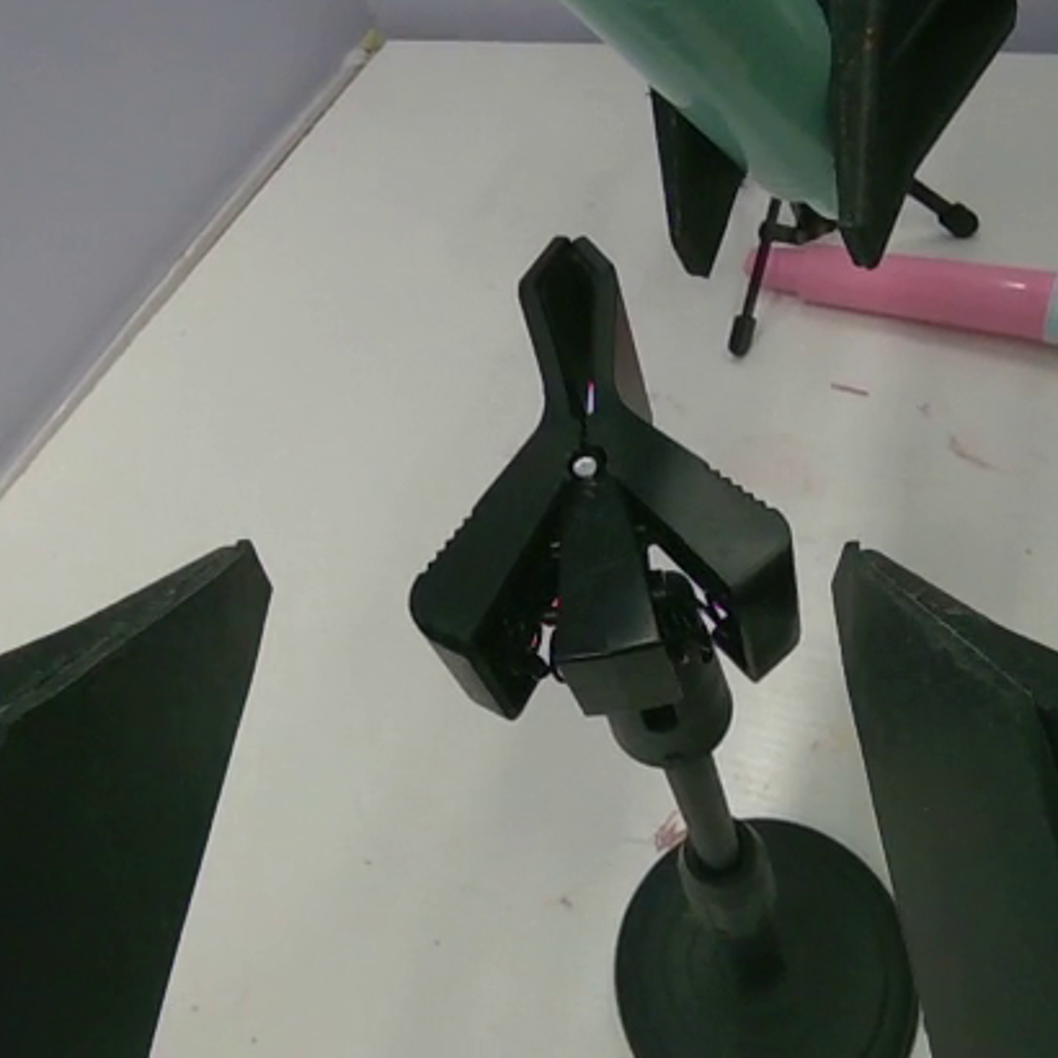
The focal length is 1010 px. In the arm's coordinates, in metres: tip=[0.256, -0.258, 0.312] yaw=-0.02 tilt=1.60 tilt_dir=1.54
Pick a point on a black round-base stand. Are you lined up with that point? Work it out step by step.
Black round-base stand: pixel (821, 987)
Going straight down, the gripper lands at: (546, 578)
Gap right in the picture ≈ 0.022 m
Gap up in the picture ≈ 0.009 m, ignoring height (the point only appears below the landing spot because of the viewpoint)
Picture right, in the arm's axes = (cos(yaw), sin(yaw)) = (cos(-0.02), sin(-0.02)) = (1.000, -0.020)
Picture up, in the arm's axes = (-sin(yaw), cos(yaw)) = (0.020, 1.000)
Move = gap right × picture right + gap up × picture up = 0.022 × (1.000, -0.020) + 0.009 × (0.020, 1.000) = (0.022, 0.009) m
Goal = tip + move = (0.256, -0.258) + (0.022, 0.009) = (0.278, -0.249) m
Distance to move = √(0.022² + 0.009²) = 0.024 m
Lined up (within 0.02 m)? 0.024 ≥ 0.02, so no
